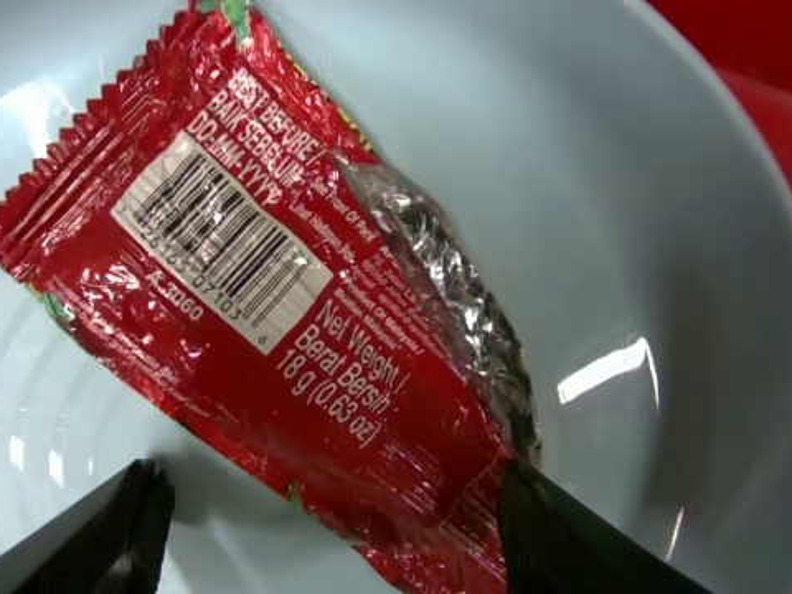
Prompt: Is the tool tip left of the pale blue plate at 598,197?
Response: yes

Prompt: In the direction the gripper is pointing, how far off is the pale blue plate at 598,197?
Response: roughly 1.5 centimetres

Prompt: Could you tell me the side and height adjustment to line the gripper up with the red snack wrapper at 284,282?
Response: left by 0.7 centimetres and up by 3.7 centimetres

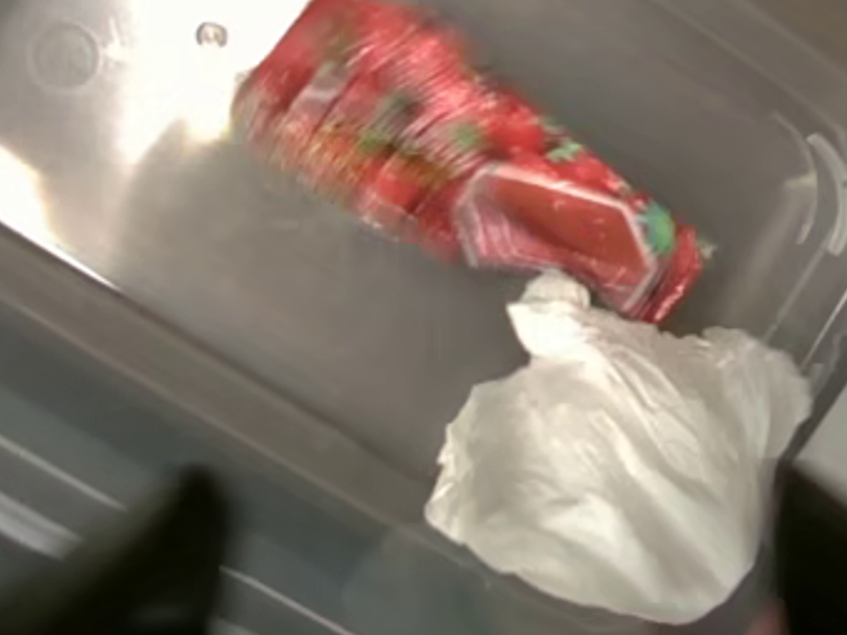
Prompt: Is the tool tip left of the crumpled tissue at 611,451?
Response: yes

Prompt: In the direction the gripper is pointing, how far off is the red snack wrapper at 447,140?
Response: roughly 14.4 centimetres

